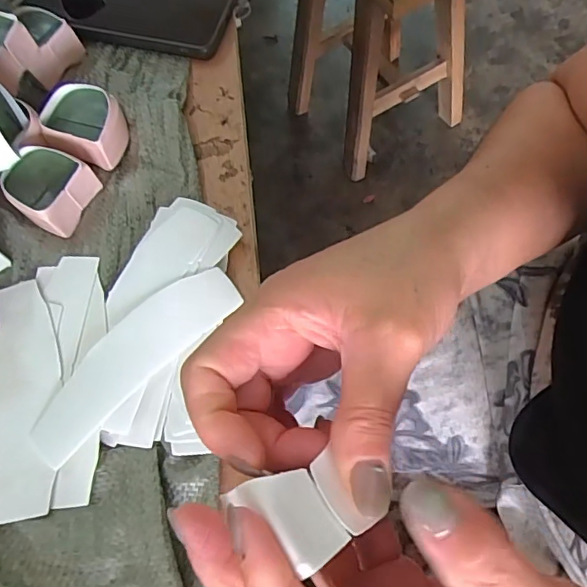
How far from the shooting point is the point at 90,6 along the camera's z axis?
0.448 m

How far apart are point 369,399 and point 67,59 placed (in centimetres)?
35.3

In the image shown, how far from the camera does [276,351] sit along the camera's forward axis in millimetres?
189

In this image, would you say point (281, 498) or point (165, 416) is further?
point (165, 416)

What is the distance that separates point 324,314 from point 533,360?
240 millimetres

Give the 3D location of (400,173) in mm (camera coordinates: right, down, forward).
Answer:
(243, -272, 1155)

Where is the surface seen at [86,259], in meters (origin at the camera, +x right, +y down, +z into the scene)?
(-0.128, -0.021, 0.316)

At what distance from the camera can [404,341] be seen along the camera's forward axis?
17.5cm

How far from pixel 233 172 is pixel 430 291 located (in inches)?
7.68

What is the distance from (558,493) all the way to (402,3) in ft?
2.310

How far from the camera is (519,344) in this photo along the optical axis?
14.71 inches

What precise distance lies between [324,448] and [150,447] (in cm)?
12.7

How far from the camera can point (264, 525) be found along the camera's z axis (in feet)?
0.512

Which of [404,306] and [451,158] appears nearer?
[404,306]

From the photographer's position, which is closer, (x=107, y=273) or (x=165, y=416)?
(x=165, y=416)

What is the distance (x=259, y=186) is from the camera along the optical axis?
3.614 ft

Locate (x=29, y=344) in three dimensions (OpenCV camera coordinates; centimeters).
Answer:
(-15.5, 3.0, 29.8)

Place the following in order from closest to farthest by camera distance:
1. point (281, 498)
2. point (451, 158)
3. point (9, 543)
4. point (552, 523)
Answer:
point (281, 498)
point (9, 543)
point (552, 523)
point (451, 158)

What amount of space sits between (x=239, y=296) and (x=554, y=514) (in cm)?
24.3

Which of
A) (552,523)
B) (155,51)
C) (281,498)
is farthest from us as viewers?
(155,51)

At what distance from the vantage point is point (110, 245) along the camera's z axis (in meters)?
0.319

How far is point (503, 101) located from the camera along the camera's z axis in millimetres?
1179

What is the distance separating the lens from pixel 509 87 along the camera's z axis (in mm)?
1189
